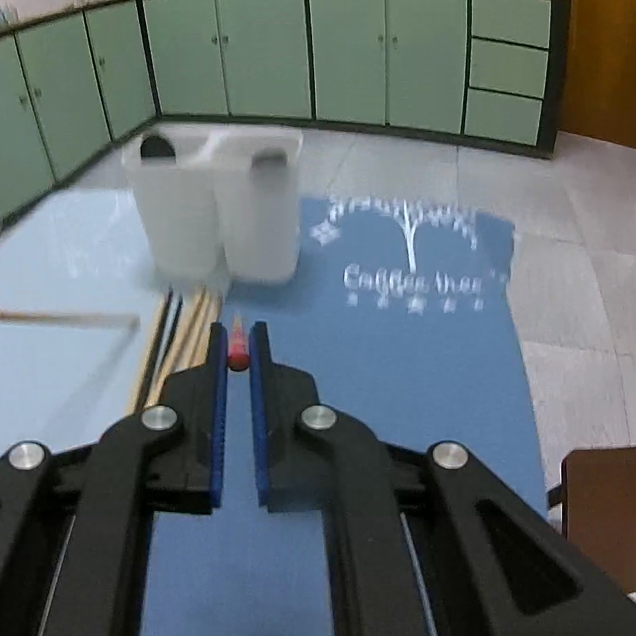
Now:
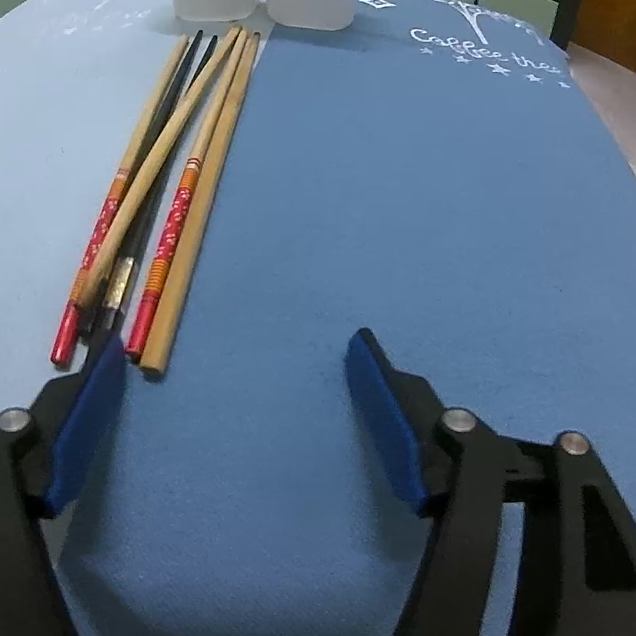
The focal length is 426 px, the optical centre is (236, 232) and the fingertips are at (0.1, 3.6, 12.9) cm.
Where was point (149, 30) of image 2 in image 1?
[136, 284]
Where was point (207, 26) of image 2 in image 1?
[178, 282]
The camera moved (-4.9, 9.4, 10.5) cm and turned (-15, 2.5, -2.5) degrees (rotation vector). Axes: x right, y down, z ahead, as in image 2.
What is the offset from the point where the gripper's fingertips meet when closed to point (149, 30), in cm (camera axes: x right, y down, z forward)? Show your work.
In image 1: (136, 284)
Lens distortion: too large to triangulate
Depth ≈ 29.3 cm
Right of the camera ≈ -6.6 cm
Down from the camera ≈ -15.4 cm
From the fingertips = (right, down, depth) - fingertips = (-6.6, -15.4, 29.3) - (0.1, 3.6, 12.9) = (-6.7, -19.0, 16.4) cm
Between the fingers? no
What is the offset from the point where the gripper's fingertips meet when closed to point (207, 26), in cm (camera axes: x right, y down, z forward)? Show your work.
In image 1: (178, 282)
Lens distortion: too large to triangulate
Depth ≈ 29.1 cm
Right of the camera ≈ -2.2 cm
Down from the camera ≈ -15.4 cm
From the fingertips = (right, down, depth) - fingertips = (-2.2, -15.4, 29.1) - (0.1, 3.6, 12.9) = (-2.3, -19.0, 16.2) cm
Between the fingers? no
